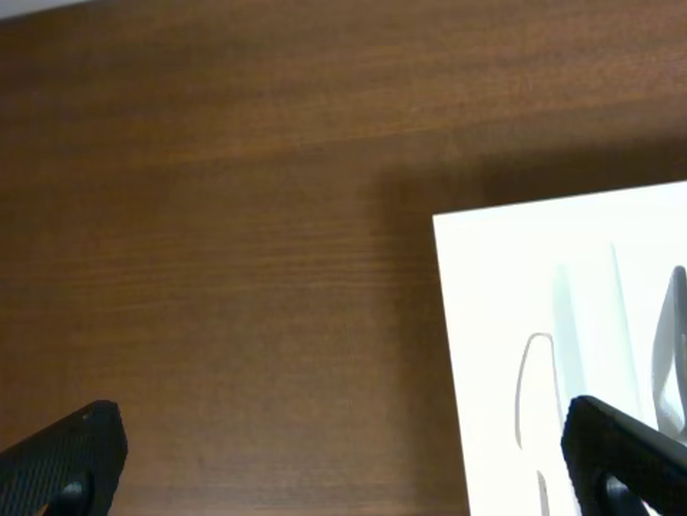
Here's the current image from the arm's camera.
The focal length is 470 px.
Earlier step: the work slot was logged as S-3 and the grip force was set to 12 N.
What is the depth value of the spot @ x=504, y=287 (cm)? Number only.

29.3

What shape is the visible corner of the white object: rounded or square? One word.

Square

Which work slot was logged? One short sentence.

The work slot was logged as S-3.

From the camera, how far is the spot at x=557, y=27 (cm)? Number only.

30.2

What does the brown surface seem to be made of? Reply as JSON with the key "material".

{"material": "wood"}

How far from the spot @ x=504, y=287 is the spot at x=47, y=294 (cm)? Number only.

34.1

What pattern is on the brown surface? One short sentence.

It has a streaky wood grain pattern.

